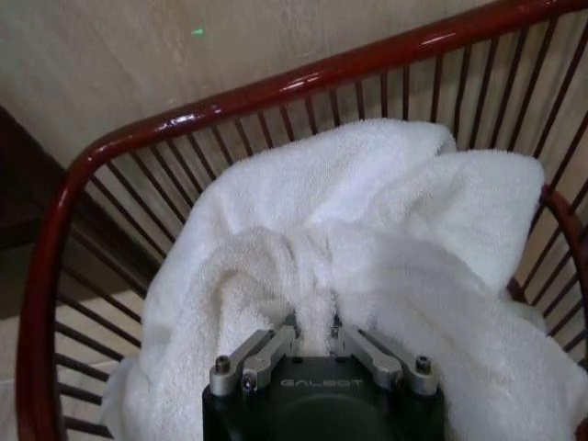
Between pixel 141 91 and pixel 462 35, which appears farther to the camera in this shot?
pixel 141 91

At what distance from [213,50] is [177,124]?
0.172 feet

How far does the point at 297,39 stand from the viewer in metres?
0.232

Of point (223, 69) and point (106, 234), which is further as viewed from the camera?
point (106, 234)

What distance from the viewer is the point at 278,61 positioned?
24.0 centimetres

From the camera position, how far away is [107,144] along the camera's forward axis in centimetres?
24.2

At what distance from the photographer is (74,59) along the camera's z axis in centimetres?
23.4

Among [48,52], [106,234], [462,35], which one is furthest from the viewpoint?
[106,234]

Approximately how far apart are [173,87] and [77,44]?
0.071 m

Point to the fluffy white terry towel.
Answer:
(367,239)

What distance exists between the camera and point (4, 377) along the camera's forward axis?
684 millimetres

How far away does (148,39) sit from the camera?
0.744ft

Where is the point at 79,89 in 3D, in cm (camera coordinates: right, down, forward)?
(-18.3, -8.5, 24.8)

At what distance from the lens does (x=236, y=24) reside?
223mm

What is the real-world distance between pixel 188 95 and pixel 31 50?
0.117 meters

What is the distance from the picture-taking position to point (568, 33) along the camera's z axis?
203 millimetres

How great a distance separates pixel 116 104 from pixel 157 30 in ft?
0.224

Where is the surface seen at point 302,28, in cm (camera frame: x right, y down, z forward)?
(0.4, -11.3, 22.7)
